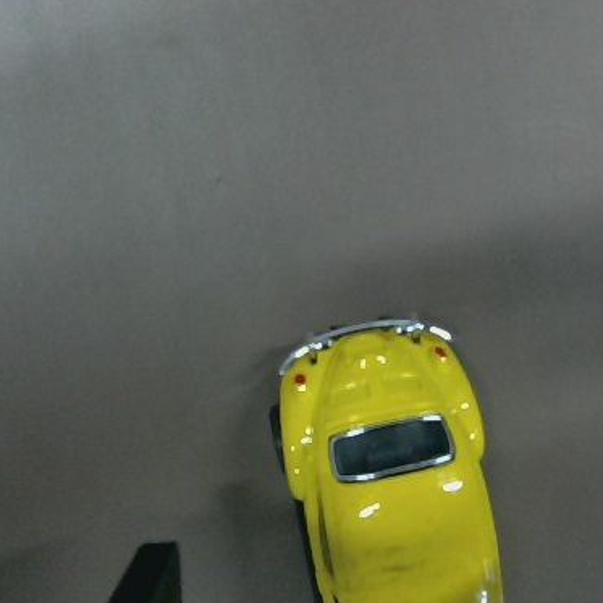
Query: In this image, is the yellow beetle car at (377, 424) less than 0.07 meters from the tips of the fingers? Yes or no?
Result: Yes.
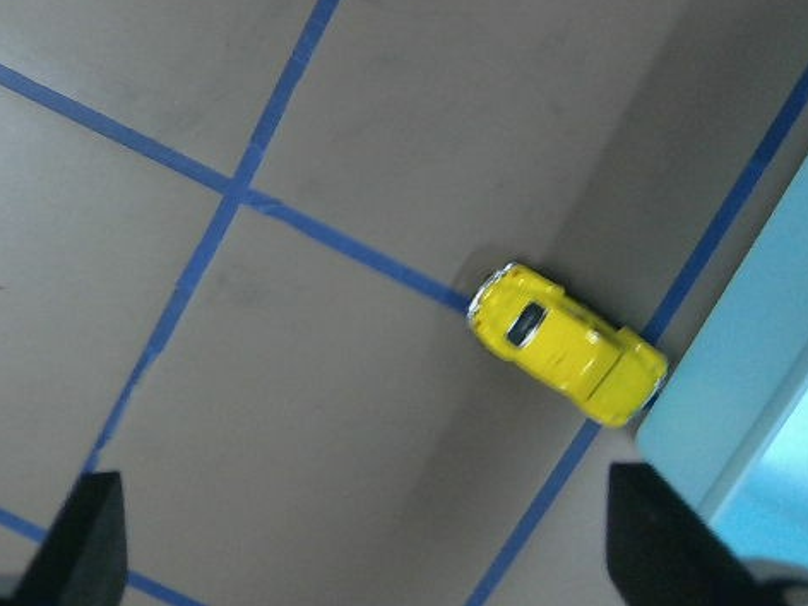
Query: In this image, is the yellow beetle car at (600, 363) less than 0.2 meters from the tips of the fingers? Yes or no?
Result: No.
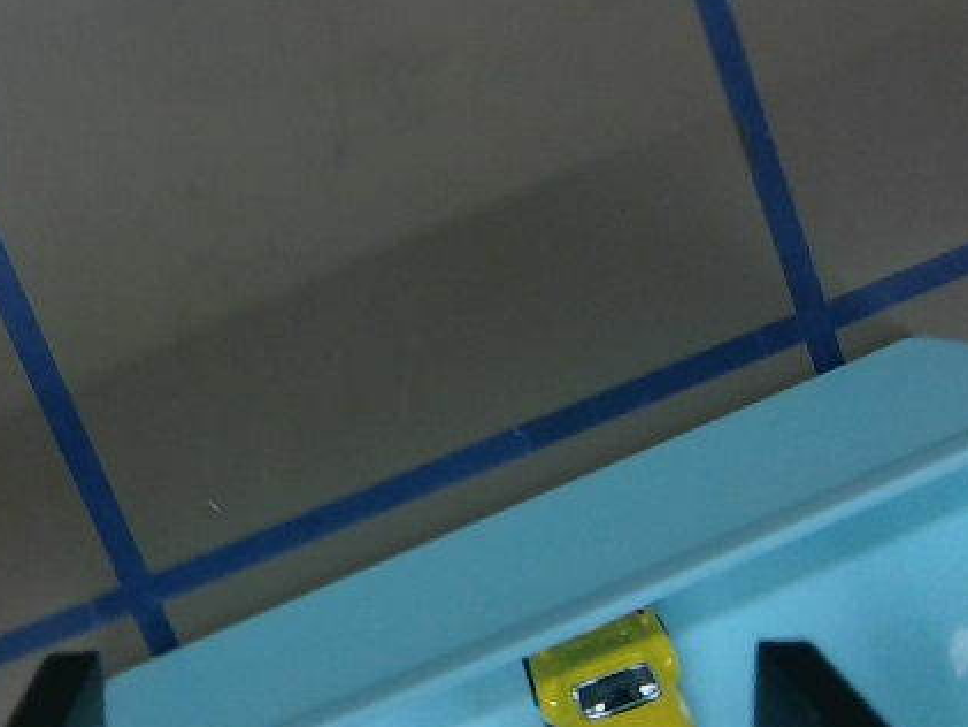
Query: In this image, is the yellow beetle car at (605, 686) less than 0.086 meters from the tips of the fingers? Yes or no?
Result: No.
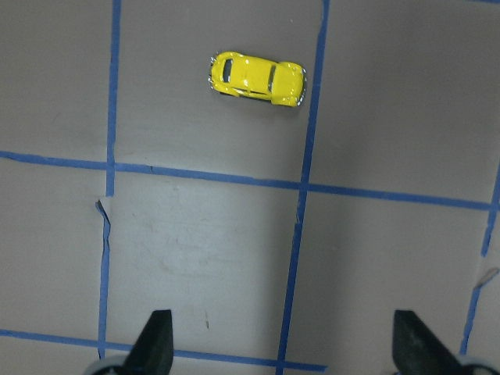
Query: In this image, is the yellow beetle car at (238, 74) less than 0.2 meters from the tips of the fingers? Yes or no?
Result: No.
